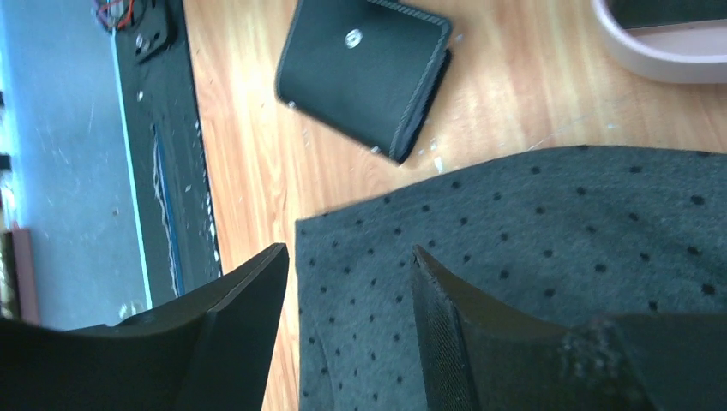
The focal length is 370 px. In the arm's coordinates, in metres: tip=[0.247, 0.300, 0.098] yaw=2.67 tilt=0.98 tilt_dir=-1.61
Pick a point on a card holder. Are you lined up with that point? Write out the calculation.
Card holder: pixel (364, 59)
Where the gripper would land if lowered vertically: (422, 234)
Gap right in the image ≈ -0.024 m
Gap up in the image ≈ 0.100 m
Image right, in the arm's axes = (cos(yaw), sin(yaw)) = (cos(2.67), sin(2.67)) = (-0.891, 0.454)
Image up, in the arm's axes = (-sin(yaw), cos(yaw)) = (-0.454, -0.891)
Move = gap right × image right + gap up × image up = -0.024 × (-0.891, 0.454) + 0.100 × (-0.454, -0.891) = (-0.024, -0.100) m
Target = tip + move = (0.247, 0.300) + (-0.024, -0.100) = (0.223, 0.200) m
Length of the move = √((-0.024)² + (-0.100)²) = 0.103 m
Lined up (within 0.02 m)? 0.103 ≥ 0.02, so no
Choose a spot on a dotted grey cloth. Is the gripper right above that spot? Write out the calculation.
Dotted grey cloth: pixel (579, 229)
Where the gripper would land if lowered vertically: (422, 234)
Gap right in the image ≈ 0.080 m
Gap up in the image ≈ 0.008 m
Image right, in the arm's axes = (cos(yaw), sin(yaw)) = (cos(2.67), sin(2.67)) = (-0.891, 0.454)
Image up, in the arm's axes = (-sin(yaw), cos(yaw)) = (-0.454, -0.891)
Move = gap right × image right + gap up × image up = 0.080 × (-0.891, 0.454) + 0.008 × (-0.454, -0.891) = (-0.075, 0.029) m
Target = tip + move = (0.247, 0.300) + (-0.075, 0.029) = (0.172, 0.329) m
Length of the move = √((-0.075)² + 0.029²) = 0.080 m
Lined up (within 0.02 m)? 0.080 ≥ 0.02, so no
